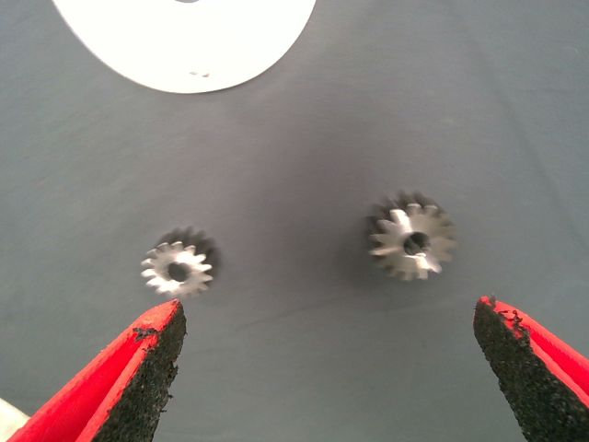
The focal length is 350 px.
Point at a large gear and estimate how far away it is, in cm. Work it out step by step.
Location: (411, 230)
Edge pixels: (379, 209), (440, 264)
Span in pixels = √((440 - 379)² + (264 - 209)²) = 82 px
Real span ≈ 5.1 cm
Distance = focal length · real span / span in pixels = 350 · 5.1 / 82 = 21.8 cm
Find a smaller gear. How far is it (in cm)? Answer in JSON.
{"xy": [179, 267], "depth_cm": 23.1}
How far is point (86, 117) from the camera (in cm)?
21.0
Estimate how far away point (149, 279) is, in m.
0.244
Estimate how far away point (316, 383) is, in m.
0.278
